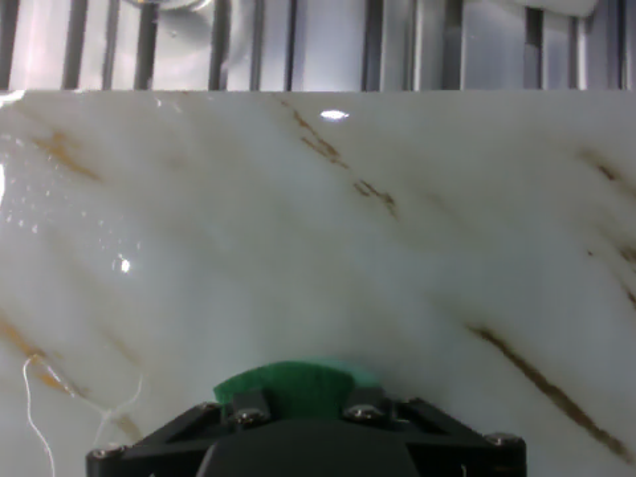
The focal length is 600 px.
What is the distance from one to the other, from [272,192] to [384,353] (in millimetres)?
96

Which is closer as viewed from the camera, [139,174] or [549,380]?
[549,380]

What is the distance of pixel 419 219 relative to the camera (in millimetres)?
292

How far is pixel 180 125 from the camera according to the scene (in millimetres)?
310

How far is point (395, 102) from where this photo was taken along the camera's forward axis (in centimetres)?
30.1

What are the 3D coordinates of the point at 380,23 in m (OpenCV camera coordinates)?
(0.033, -0.111, 0.309)

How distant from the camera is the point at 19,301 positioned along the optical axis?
0.31m

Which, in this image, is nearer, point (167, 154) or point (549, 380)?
point (549, 380)

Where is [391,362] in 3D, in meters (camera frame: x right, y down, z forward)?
(0.035, 0.059, 0.286)

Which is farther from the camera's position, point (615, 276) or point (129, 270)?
point (129, 270)

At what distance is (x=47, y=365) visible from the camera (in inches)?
11.85

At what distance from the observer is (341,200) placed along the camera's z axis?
0.975 feet

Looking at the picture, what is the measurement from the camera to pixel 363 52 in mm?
308

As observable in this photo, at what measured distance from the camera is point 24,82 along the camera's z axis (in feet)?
1.06

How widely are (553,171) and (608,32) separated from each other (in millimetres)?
77

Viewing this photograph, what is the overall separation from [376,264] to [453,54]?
4.47 inches

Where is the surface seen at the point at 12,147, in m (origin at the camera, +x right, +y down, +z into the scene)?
(-0.161, -0.048, 0.317)

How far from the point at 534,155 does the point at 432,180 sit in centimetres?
5.0

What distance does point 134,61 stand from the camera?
1.047ft

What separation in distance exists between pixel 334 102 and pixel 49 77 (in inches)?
6.09
